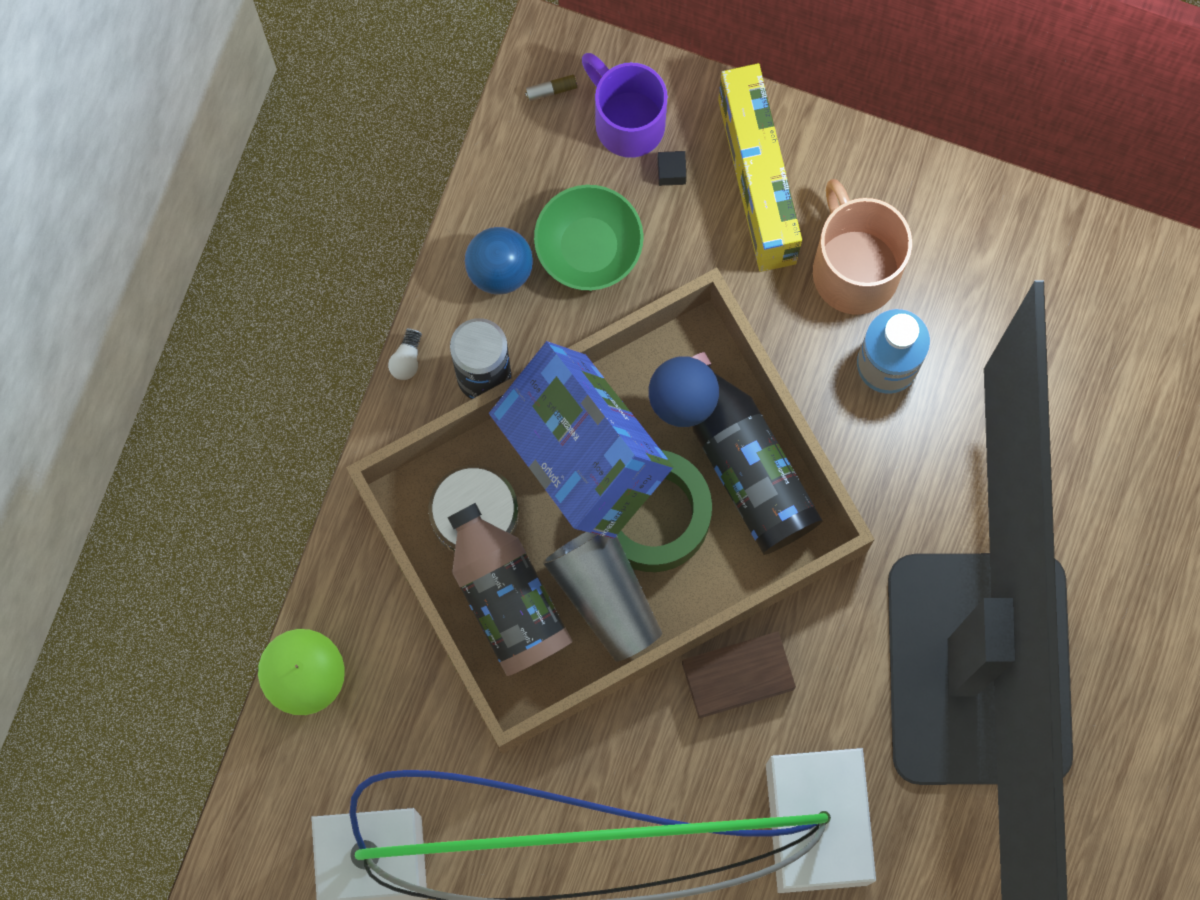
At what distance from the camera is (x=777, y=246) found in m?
2.771

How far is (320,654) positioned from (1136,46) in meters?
0.969

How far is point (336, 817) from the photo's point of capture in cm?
263.7

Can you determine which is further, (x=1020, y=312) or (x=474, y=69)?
(x=474, y=69)

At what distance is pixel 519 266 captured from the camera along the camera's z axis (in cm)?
280.0

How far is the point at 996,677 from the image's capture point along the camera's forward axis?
102.95 inches

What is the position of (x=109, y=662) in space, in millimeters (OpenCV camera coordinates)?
(-571, 247, 3397)

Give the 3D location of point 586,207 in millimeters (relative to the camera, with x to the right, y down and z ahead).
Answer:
(-13, -237, 2858)

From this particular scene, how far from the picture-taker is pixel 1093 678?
9.115 ft

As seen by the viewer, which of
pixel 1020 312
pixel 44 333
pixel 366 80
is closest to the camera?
pixel 1020 312

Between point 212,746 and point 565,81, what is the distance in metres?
0.959

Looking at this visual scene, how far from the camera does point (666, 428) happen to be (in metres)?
2.823

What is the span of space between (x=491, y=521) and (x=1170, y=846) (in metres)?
0.709

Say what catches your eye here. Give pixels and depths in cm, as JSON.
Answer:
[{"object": "bulb", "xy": [406, 356], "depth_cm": 281.2}]

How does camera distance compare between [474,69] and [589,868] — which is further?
[474,69]

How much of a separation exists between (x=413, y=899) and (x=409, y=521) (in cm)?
36.0

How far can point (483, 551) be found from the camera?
270.4cm

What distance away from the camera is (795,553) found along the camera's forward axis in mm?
2799
